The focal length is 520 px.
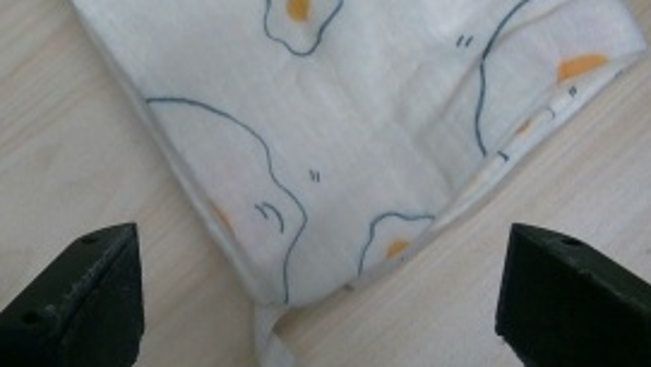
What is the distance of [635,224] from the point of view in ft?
0.61

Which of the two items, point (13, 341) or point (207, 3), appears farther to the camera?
point (207, 3)

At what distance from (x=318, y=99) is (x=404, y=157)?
0.03 m

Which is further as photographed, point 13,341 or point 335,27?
point 335,27

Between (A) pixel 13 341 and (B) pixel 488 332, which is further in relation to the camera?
(B) pixel 488 332

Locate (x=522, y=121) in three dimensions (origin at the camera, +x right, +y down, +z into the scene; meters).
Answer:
(0.060, -0.019, 0.168)

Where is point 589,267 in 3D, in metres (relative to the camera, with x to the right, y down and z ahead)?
(0.040, 0.013, 0.082)

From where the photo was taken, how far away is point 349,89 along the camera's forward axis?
16.8cm

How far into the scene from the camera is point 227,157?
6.17 inches

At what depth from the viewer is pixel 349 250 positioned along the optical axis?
15.8 centimetres

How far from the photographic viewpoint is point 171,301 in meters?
0.17

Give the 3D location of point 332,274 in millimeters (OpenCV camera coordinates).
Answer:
(2, 28, 156)

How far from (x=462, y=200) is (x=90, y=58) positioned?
135 millimetres

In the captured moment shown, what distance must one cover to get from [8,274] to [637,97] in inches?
8.88

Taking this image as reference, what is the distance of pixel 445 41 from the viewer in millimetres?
171

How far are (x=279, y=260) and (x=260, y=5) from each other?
0.08m

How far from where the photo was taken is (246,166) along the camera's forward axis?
157mm

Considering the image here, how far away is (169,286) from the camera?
6.72 inches

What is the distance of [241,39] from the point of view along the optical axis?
16.8 cm

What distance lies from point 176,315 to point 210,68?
0.269 feet

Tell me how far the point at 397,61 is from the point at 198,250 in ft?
0.29
